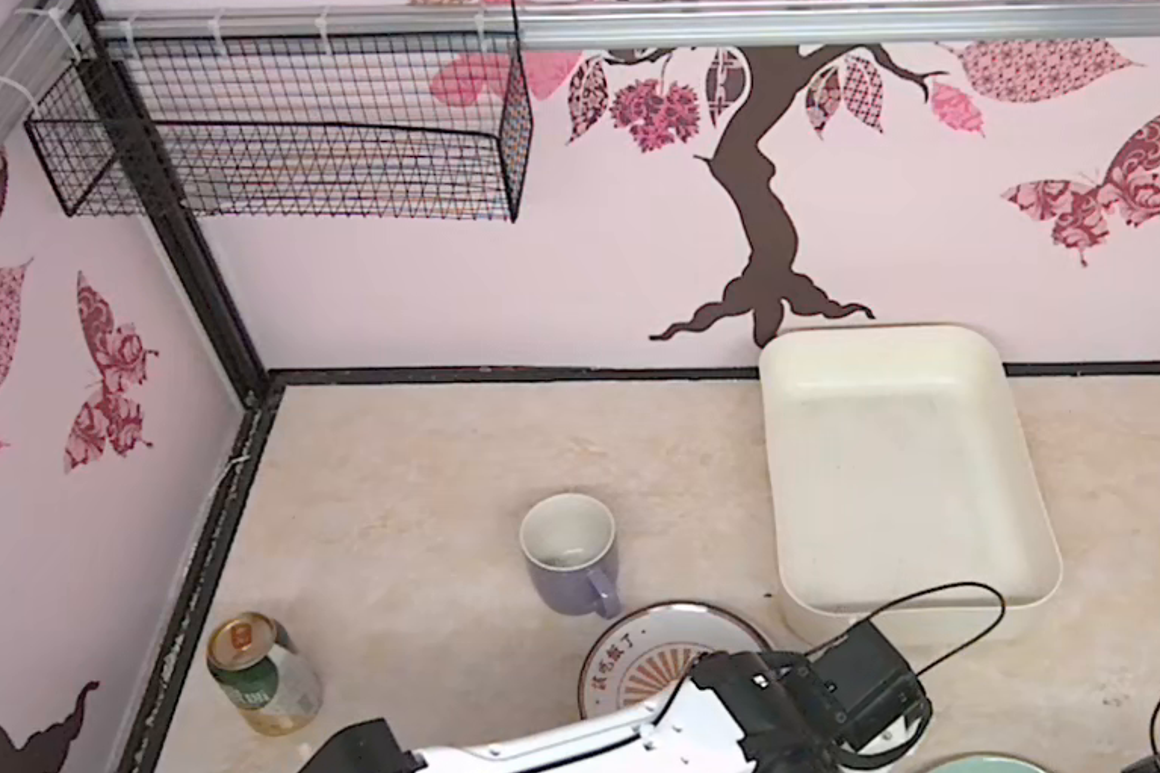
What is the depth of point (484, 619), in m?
1.039
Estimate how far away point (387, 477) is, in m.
1.153
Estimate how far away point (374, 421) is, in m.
1.202
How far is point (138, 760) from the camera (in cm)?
99.6
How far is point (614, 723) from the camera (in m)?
0.550
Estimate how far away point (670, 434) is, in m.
1.194
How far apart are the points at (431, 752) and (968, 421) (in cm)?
82.9
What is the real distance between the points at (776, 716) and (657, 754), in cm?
8.5
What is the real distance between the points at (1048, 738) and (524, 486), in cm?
56.9
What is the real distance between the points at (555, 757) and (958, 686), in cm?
55.6
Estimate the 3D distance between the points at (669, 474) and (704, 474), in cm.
3.6
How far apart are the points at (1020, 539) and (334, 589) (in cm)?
66.7
